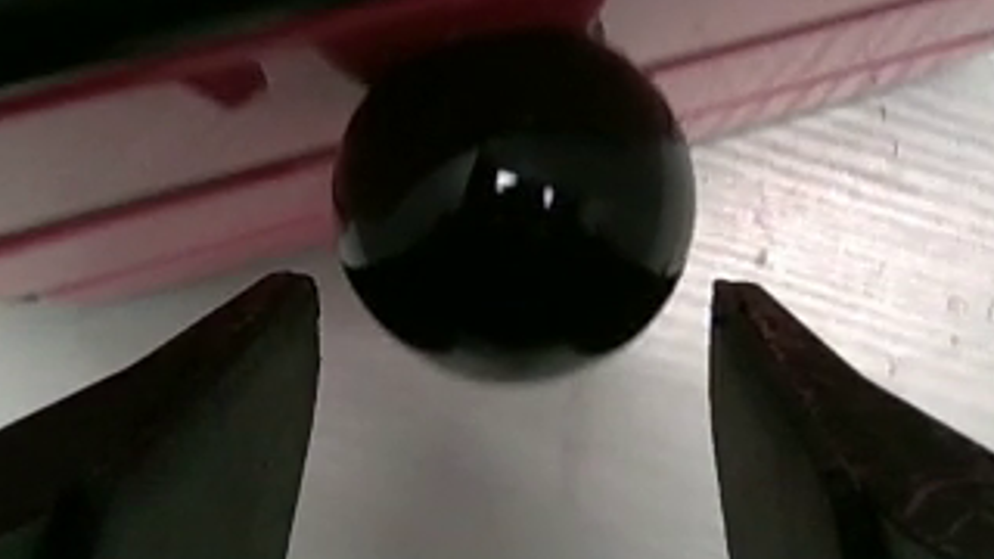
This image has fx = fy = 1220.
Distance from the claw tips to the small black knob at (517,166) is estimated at 2.4 inches.
